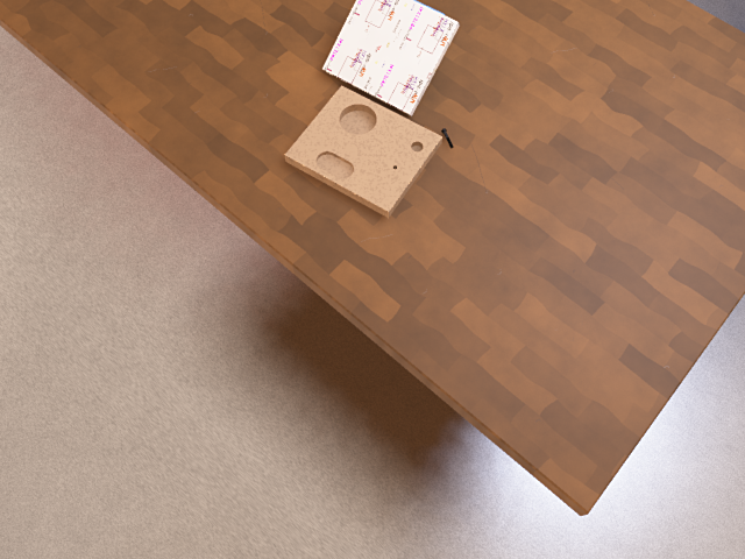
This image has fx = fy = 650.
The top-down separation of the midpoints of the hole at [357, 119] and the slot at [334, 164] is 0.073 m.
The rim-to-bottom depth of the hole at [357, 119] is 0.013 m.
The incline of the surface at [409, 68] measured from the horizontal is 31°.
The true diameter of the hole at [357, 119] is 0.047 m.
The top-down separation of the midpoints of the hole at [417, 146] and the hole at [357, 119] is 0.084 m.
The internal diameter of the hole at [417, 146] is 0.015 m.
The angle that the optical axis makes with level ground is 66°.
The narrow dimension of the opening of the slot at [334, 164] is 0.027 m.
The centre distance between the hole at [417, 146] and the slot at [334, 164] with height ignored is 0.104 m.
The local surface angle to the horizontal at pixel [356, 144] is 0°.
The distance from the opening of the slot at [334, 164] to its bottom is 0.006 m.
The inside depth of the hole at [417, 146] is 0.008 m.
